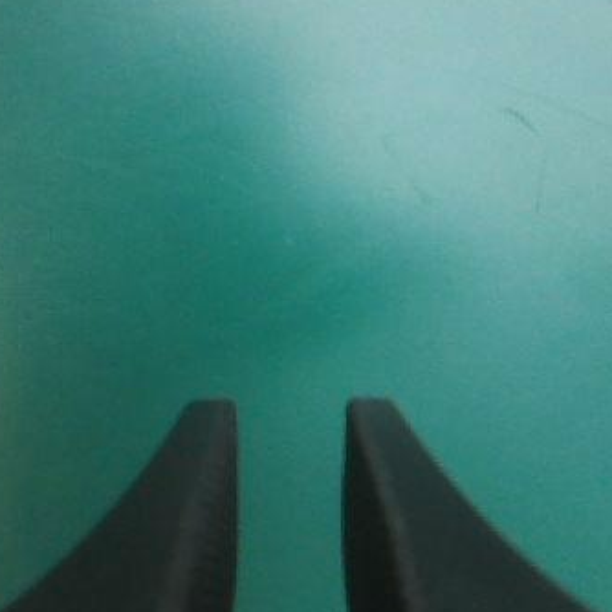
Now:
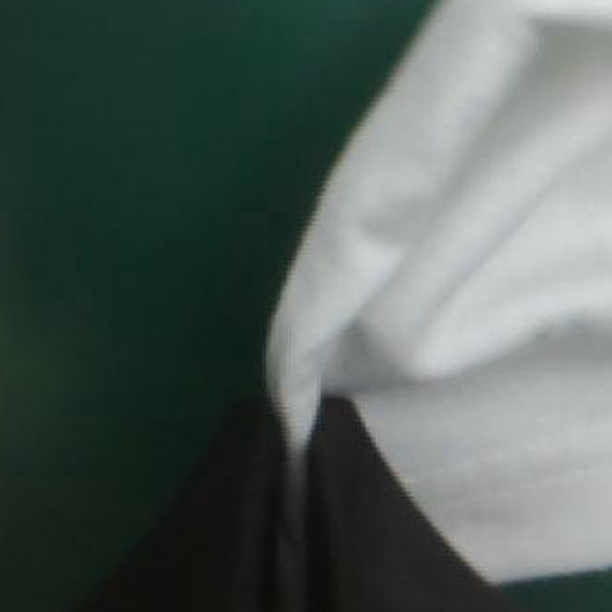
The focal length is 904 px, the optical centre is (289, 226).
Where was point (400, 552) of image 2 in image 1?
on the gripper
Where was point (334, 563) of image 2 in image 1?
on the gripper
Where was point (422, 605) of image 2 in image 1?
on the gripper
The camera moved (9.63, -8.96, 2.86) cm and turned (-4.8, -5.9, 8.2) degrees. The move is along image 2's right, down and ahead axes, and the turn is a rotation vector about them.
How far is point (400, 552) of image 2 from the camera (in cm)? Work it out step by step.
Same point in image 1: it moves with the camera, so can't triangulate
Depth by eye: about 8.0 cm
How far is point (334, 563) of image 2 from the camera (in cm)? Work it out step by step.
Same point in image 1: it moves with the camera, so can't triangulate
Depth by eye: about 8.0 cm
